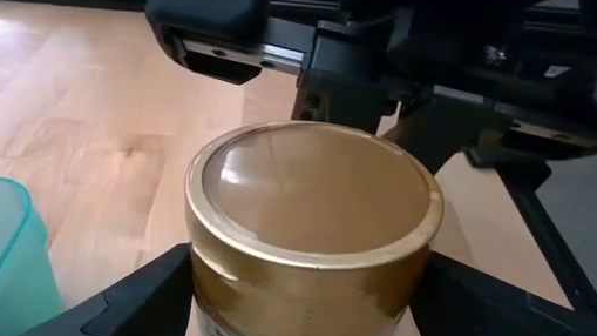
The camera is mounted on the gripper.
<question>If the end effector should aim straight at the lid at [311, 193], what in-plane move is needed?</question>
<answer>0.001 metres right, 0.028 metres up.</answer>
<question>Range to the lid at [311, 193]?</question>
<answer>0.085 metres.</answer>
